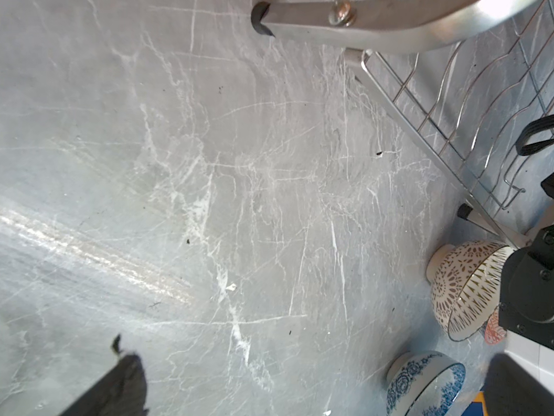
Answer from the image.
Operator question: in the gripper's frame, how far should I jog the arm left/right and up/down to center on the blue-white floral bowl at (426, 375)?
Right 5.1 in, then down 11.4 in
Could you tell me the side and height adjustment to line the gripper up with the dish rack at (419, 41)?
Right 1.3 in, then up 2.9 in
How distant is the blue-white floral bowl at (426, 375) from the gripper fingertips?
14.8 in
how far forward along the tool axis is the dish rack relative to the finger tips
2.0 in
